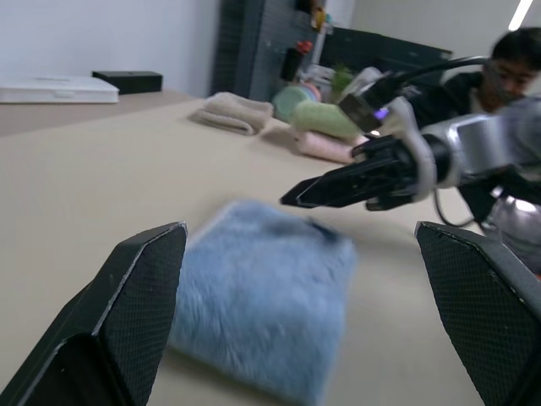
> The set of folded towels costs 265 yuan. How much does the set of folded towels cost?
The set of folded towels costs 265 yuan.
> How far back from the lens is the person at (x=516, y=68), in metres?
roughly 1.008 metres
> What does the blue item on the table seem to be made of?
It seems to be made of soft, fluffy fabric, like a towel.
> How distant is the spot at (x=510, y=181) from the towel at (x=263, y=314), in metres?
roughly 0.274 metres
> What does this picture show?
It shows a folded blue cloth on a light-coloured table between two dark gripper fingers, with another robotic gripper reaching over it.
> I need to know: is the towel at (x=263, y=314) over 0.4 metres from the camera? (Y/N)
N
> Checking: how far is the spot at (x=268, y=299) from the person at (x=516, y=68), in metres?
roughly 1.217 metres
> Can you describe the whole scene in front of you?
A folded blue cloth lies on a pale table, with a second robot arm reaching over it from the right. More folded cloths in grey, green and pink sit further back, and there is a white box with a black one near it on the left. A person with dark hair is at the right, partly hidden behind the arm.
